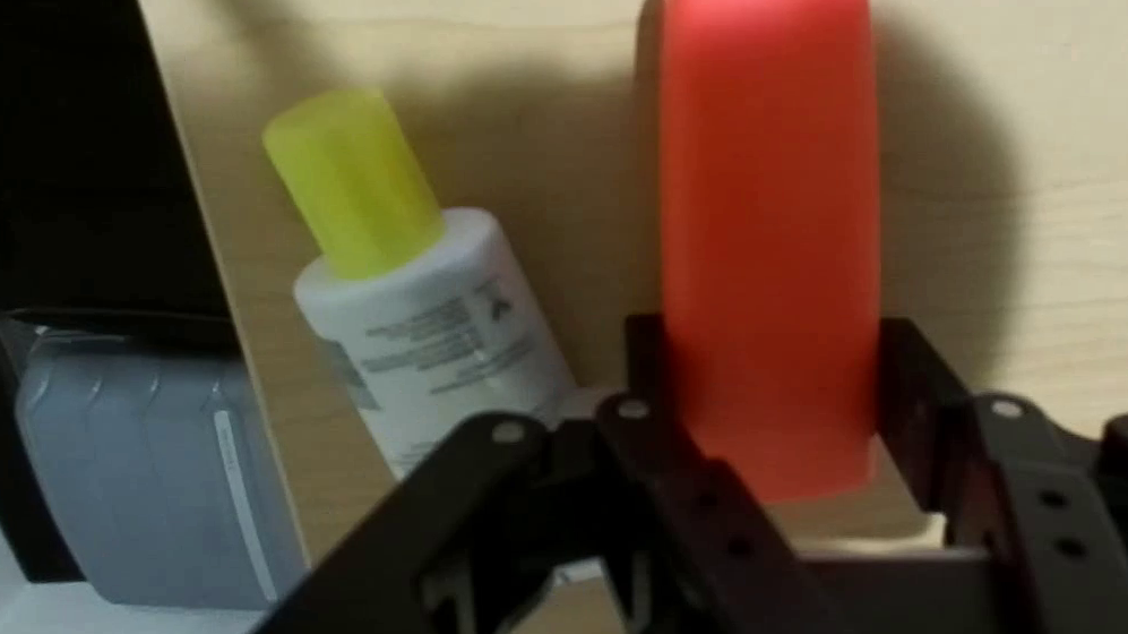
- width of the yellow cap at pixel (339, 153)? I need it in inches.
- 0.9 in
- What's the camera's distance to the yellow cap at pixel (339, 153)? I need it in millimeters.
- 139 mm
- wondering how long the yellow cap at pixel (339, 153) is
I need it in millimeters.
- 33 mm
